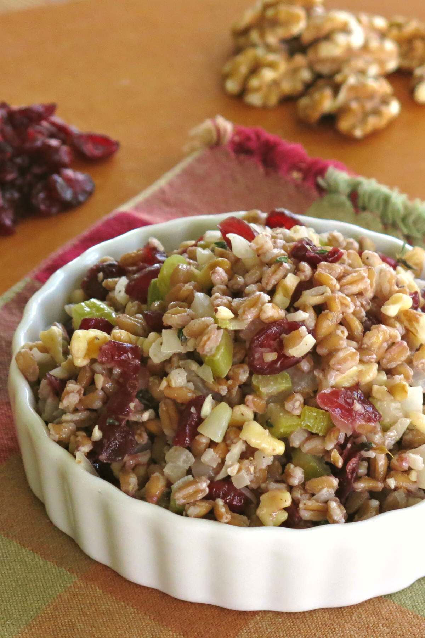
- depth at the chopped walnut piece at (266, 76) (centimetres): 36.3
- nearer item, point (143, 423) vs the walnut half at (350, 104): point (143, 423)
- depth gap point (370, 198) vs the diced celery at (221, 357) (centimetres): 7.7
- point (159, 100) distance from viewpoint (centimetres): 37.1
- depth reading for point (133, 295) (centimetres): 25.7
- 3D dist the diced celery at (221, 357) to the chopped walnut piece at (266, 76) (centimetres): 15.2
